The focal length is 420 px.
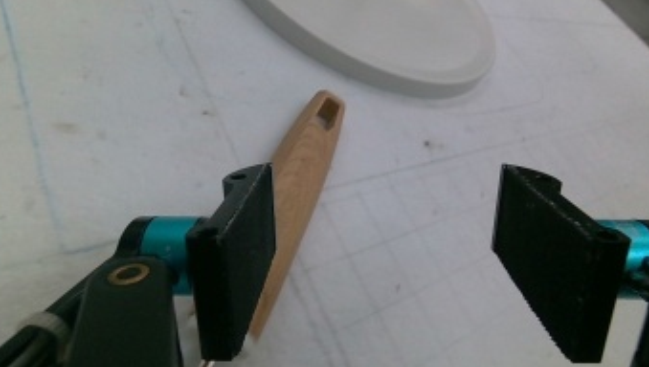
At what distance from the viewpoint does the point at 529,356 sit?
6.78 inches

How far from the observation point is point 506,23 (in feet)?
1.192

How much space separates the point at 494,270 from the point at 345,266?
0.078 meters

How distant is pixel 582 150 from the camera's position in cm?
28.9

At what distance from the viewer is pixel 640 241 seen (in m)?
0.074

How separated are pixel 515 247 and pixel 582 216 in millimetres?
20

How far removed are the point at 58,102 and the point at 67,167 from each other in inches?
1.13

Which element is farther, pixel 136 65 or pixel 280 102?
pixel 280 102

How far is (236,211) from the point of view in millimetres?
78

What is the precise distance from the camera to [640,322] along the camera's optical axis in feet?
0.694

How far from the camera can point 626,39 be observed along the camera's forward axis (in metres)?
0.495

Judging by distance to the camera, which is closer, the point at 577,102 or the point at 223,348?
the point at 223,348

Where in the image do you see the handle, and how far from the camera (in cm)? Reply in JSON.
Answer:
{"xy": [299, 176], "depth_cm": 16.3}

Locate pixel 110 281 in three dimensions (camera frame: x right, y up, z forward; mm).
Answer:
(-32, -15, 65)

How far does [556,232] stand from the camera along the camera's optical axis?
0.253 feet

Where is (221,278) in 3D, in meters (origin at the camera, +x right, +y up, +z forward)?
(-0.017, -0.016, 0.071)

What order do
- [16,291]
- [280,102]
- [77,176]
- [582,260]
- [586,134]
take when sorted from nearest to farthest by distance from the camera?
[582,260] < [16,291] < [77,176] < [280,102] < [586,134]

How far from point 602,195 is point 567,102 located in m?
0.095
